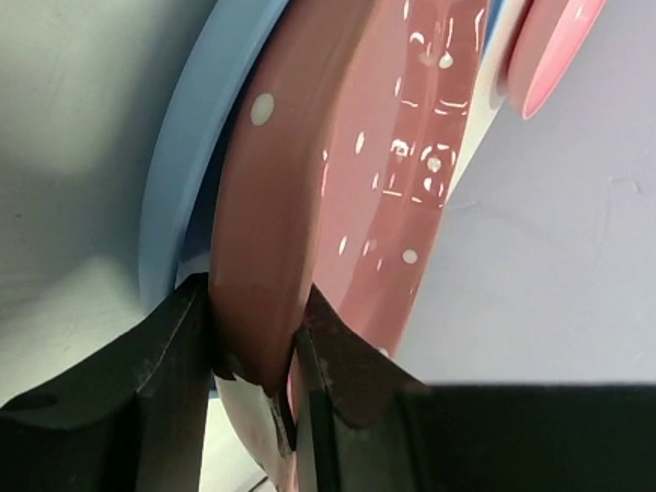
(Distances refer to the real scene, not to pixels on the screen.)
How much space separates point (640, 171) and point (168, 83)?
0.544 meters

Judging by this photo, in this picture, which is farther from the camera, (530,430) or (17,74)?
(17,74)

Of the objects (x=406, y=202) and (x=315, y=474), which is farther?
(x=406, y=202)

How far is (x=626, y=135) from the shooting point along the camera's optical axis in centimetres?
57.2

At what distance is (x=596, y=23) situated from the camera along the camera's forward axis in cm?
57.4

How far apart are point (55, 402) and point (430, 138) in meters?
0.216

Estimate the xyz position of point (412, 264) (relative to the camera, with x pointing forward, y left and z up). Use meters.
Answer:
(0.283, -0.039, -0.009)

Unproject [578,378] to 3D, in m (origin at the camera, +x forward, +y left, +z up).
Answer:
(0.594, -0.239, -0.126)

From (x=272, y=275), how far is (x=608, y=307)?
544 mm

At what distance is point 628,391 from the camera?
36 mm

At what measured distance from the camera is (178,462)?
0.097m

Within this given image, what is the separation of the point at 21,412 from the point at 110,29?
7.6cm

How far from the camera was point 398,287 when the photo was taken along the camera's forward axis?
0.934 ft

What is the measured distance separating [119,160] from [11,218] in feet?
0.095

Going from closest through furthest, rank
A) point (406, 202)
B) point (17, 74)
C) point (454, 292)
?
point (17, 74) < point (406, 202) < point (454, 292)

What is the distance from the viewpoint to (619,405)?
35mm

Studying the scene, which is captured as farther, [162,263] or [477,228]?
[477,228]

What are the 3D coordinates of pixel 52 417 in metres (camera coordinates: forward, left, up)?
(0.062, 0.030, -0.019)

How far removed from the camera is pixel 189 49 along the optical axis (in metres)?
0.134

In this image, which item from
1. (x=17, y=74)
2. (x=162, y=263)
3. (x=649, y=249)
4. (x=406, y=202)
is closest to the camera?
(x=17, y=74)

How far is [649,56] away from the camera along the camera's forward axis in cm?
56.3

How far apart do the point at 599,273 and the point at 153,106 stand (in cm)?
54.3

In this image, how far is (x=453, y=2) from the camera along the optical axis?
21.2cm
